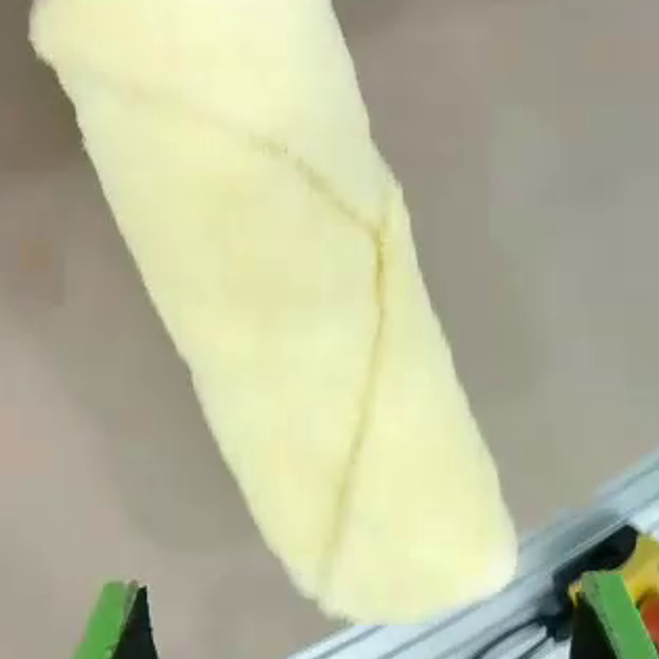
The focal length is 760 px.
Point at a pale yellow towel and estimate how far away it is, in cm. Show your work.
Pixel: (278, 427)
Endpoints: (157, 313), (411, 224)
Size in pixels = sqrt((411 - 157)**2 + (313 - 224)**2) = 269 px
True size ~ 7.4 cm
Distance from the camera = focal length * true size / size in pixels = 760 * 7.4 / 269 = 20.9 cm
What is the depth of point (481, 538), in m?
0.234
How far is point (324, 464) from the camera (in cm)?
20.9
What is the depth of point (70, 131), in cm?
21.3
